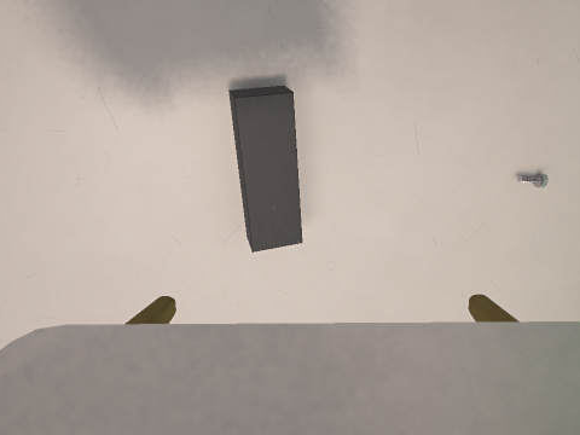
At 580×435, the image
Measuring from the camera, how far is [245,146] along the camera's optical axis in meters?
0.27

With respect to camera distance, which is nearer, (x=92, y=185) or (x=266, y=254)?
(x=92, y=185)

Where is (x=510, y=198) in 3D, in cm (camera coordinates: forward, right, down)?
(36.4, 18.6, -1.6)

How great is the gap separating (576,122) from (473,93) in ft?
0.35

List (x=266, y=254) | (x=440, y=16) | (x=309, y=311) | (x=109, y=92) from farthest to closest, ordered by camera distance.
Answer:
(x=309, y=311) > (x=266, y=254) > (x=440, y=16) > (x=109, y=92)

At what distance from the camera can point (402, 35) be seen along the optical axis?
0.934 feet

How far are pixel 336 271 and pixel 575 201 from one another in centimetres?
23.0

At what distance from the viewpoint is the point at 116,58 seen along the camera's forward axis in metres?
0.25

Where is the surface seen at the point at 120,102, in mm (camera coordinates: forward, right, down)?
(263, -95, -65)

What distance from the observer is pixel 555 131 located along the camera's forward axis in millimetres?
346

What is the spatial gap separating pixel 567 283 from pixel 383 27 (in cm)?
32.3

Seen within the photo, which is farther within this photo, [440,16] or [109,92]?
[440,16]

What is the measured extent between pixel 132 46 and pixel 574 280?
1.444 ft

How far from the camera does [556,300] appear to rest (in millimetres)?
434

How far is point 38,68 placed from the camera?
0.25m

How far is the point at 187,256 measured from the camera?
1.029ft

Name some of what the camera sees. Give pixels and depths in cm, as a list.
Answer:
- block [267, 164]: 27.4 cm
- bolt [535, 179]: 35.2 cm

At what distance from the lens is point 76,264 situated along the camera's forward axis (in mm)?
297
